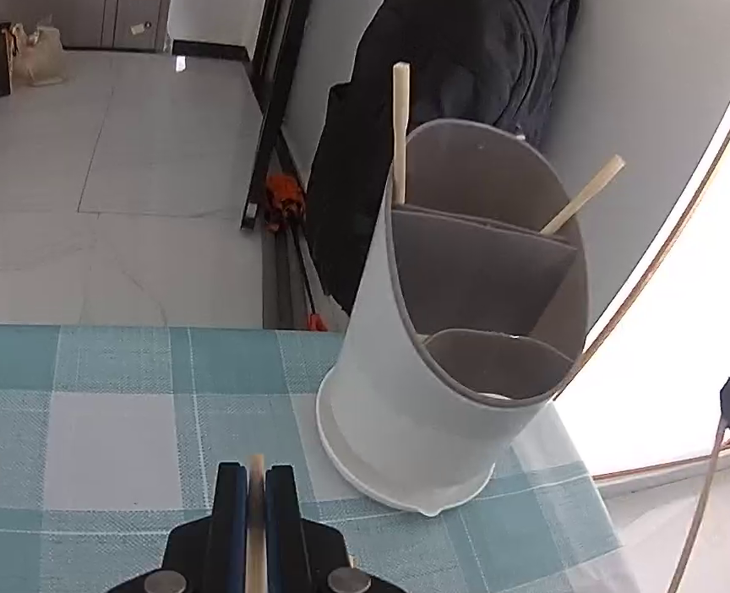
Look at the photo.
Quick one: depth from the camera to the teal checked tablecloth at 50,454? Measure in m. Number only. 0.216
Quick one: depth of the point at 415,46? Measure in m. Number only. 0.465
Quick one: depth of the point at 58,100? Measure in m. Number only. 1.427
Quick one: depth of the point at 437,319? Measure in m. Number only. 0.259
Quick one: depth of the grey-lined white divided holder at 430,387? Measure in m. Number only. 0.207
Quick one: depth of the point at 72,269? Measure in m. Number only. 0.882
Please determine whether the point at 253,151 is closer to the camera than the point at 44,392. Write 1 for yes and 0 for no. 0
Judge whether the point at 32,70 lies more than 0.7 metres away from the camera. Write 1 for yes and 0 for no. 1
